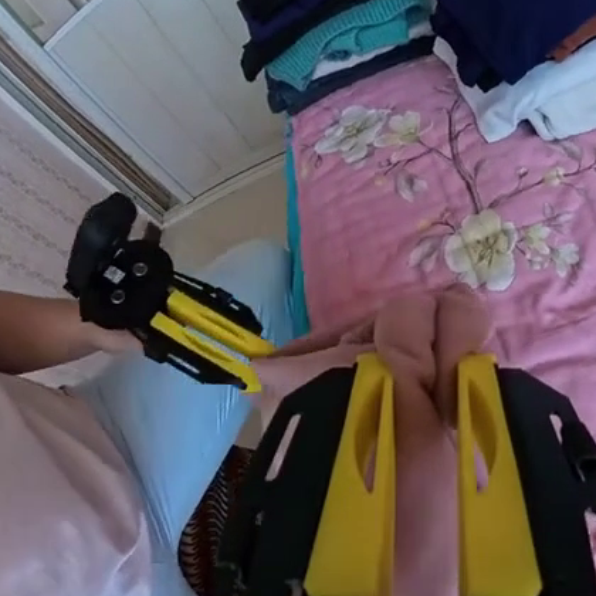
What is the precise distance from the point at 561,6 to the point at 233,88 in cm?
121.6

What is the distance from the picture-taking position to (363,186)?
1.686 ft

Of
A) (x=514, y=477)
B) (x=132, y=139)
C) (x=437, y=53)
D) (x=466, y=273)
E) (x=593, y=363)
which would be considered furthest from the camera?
(x=132, y=139)

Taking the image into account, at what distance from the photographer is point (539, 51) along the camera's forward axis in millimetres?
333

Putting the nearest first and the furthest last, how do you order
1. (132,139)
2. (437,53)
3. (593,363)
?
(593,363), (437,53), (132,139)

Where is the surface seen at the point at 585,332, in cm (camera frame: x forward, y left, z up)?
(29.4, -25.8, -2.6)

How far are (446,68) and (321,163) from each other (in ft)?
0.809

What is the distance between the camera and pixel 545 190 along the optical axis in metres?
0.370

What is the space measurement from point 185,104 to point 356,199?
1.144 meters

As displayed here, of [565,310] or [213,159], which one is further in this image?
[213,159]

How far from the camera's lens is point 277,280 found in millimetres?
568

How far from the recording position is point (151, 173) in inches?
64.18

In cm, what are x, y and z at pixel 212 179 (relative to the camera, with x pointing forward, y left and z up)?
(166.8, 37.3, 49.1)

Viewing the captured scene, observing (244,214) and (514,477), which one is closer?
(514,477)

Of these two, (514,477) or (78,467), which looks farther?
(78,467)

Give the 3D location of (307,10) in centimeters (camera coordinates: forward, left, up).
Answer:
(52.1, 1.5, 42.3)

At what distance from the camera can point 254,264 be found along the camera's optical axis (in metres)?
0.576

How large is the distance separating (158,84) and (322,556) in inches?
61.28

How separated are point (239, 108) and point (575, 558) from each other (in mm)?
1547

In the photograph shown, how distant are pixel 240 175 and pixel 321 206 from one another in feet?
3.833

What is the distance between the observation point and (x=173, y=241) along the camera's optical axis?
1707mm

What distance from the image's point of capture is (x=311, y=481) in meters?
0.076

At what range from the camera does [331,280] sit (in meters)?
0.483
